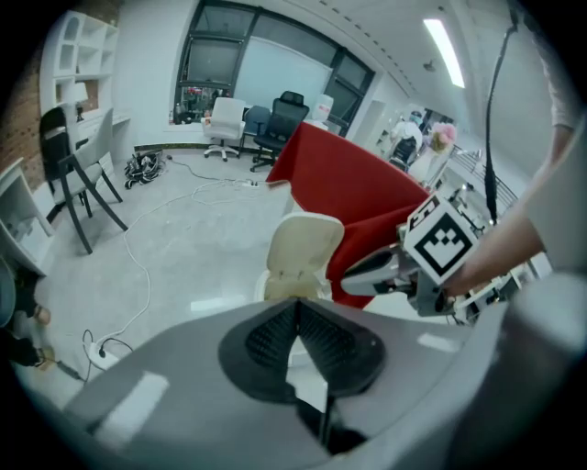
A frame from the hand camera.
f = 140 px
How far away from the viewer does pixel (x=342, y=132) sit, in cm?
Approximately 296cm.
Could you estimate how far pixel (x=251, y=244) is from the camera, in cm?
About 95cm from the camera.
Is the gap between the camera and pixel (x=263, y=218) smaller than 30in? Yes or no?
no
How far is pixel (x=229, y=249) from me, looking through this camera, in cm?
86cm.
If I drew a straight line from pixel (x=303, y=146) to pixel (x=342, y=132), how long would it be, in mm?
That's roughly 3408mm.
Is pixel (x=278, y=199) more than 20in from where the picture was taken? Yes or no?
yes
